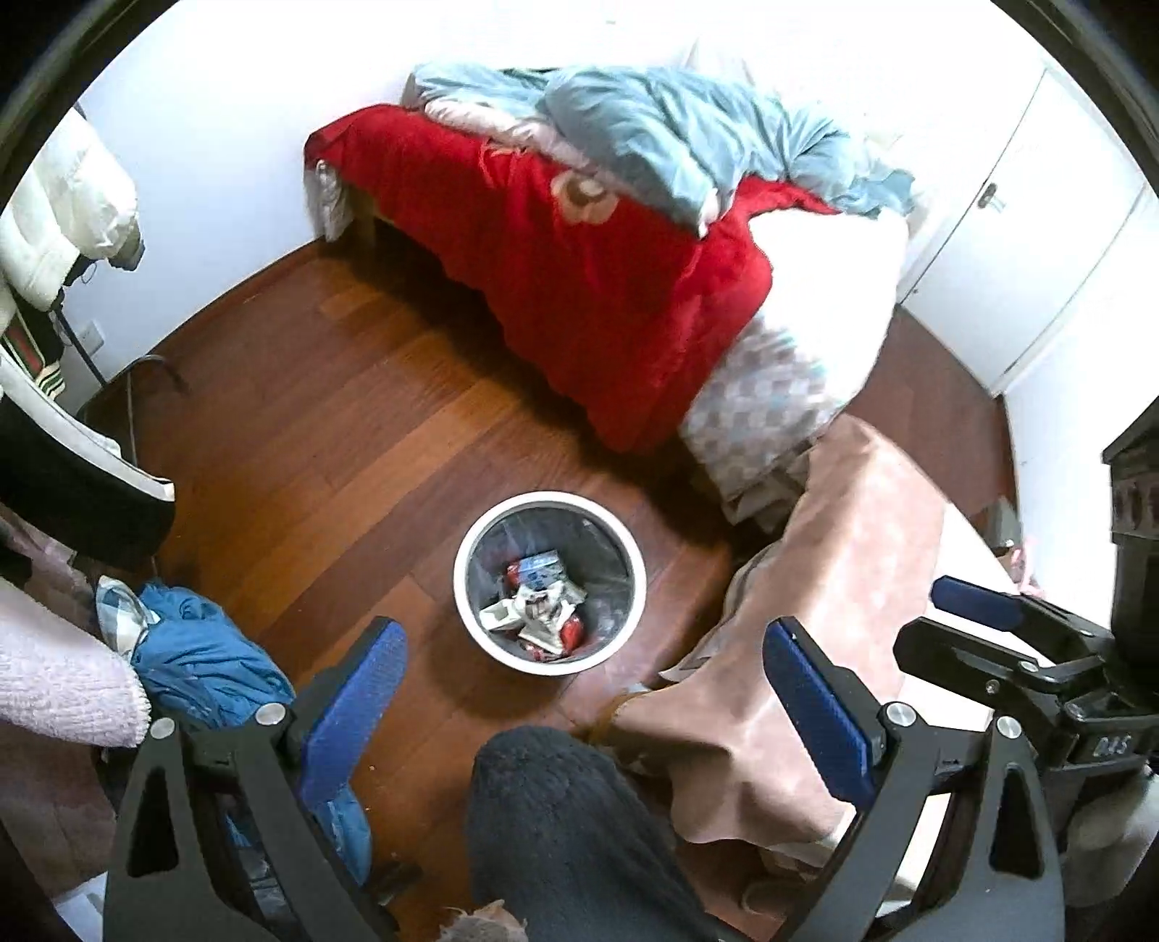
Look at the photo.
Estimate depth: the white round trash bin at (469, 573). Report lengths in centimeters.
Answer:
55.8 centimeters.
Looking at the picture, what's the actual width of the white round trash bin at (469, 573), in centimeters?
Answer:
25.0 centimeters.
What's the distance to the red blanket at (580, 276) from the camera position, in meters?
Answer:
0.723 meters.
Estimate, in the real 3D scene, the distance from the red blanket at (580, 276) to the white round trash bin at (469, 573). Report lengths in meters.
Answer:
0.534 meters.
